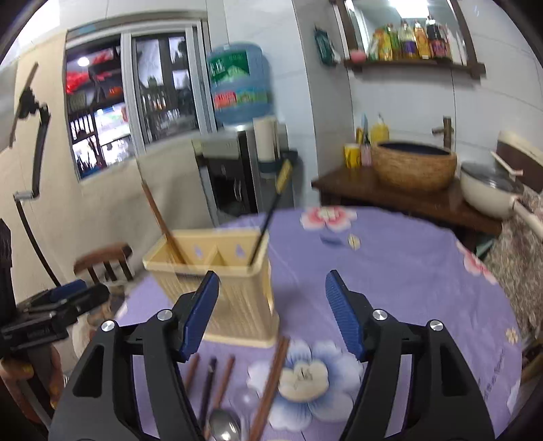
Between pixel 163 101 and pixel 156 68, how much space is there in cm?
21.3

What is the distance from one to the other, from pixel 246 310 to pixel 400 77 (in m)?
1.170

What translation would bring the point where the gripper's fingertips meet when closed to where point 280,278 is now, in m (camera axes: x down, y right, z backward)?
(0.076, 0.017, -0.252)

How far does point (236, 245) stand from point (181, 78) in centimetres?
111.7

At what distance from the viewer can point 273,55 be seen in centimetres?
75.5

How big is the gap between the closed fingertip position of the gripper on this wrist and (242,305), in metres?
0.103

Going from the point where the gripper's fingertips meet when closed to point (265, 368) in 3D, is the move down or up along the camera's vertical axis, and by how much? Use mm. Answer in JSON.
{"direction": "down", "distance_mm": 163}

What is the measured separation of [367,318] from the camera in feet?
0.242

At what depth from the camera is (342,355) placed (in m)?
0.224

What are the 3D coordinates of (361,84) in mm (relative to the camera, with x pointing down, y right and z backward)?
(-734, 495, -886)

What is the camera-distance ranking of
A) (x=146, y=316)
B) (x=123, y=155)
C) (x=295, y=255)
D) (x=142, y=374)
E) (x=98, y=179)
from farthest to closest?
(x=123, y=155), (x=98, y=179), (x=295, y=255), (x=146, y=316), (x=142, y=374)

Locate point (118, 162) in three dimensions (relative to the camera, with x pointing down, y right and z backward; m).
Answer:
(-0.270, -0.726, -0.774)

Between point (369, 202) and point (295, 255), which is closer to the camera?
point (295, 255)

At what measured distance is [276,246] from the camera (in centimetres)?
47.1

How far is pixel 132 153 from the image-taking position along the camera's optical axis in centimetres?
82.0

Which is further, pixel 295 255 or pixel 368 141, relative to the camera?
pixel 368 141

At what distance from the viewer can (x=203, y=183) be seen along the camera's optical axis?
1.065m

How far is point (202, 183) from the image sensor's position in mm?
1054

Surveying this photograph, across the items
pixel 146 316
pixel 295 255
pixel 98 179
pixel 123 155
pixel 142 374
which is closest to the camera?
pixel 142 374

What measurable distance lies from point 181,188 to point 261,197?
1.374ft

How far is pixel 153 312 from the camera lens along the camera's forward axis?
32.4 centimetres

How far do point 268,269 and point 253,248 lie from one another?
2.9cm

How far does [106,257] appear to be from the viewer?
0.524m

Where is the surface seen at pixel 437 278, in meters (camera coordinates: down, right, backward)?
(0.110, 0.307, -0.282)

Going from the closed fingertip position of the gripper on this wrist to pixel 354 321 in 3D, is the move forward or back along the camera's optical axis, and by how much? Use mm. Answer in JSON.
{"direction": "back", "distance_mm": 55}

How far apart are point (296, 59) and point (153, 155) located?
775mm
